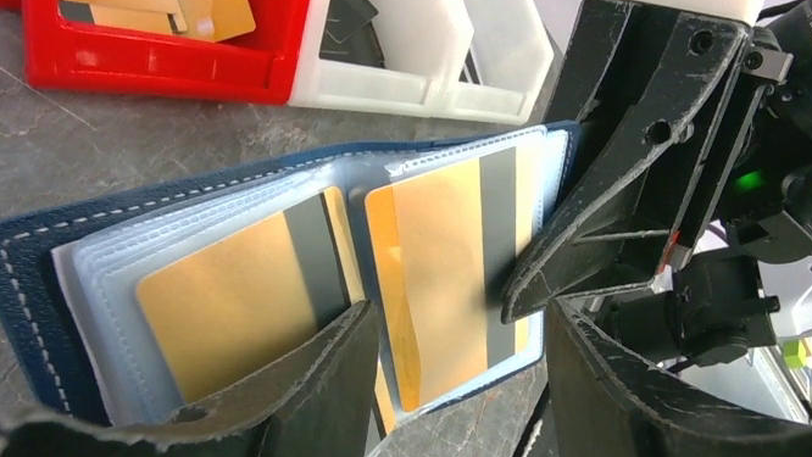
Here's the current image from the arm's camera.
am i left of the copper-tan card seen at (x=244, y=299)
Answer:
No
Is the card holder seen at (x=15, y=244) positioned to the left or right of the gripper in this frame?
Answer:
left
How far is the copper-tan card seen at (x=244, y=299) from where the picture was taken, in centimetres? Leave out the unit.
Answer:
11.8
